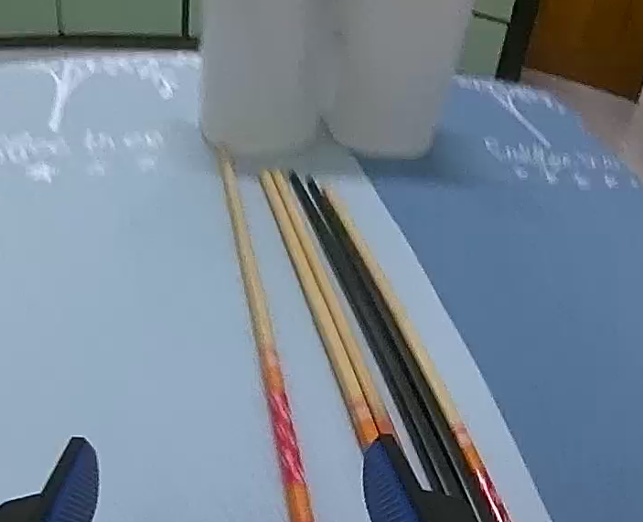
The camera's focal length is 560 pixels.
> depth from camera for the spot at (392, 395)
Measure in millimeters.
193 millimeters.
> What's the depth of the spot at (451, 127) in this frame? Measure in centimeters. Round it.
38 centimeters.
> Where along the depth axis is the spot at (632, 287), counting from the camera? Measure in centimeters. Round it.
28 centimeters.
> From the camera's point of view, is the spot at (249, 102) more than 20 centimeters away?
Yes.
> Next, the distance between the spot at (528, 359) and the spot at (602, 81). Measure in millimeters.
2740 millimeters.
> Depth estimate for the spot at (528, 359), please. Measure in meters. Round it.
0.22 meters.
